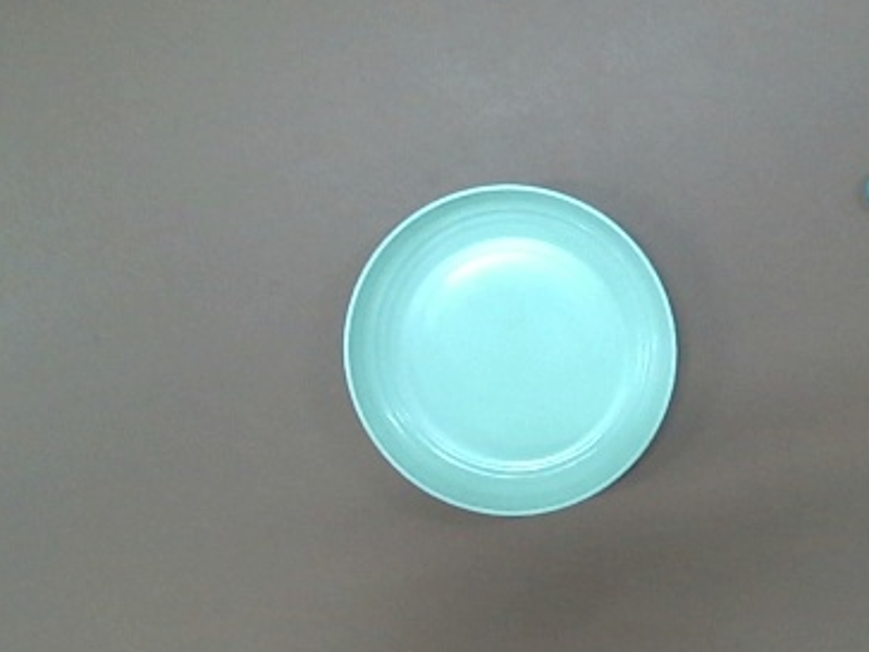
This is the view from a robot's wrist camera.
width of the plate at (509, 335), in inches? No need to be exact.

approx. 8 in

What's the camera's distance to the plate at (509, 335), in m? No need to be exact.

approx. 0.57 m

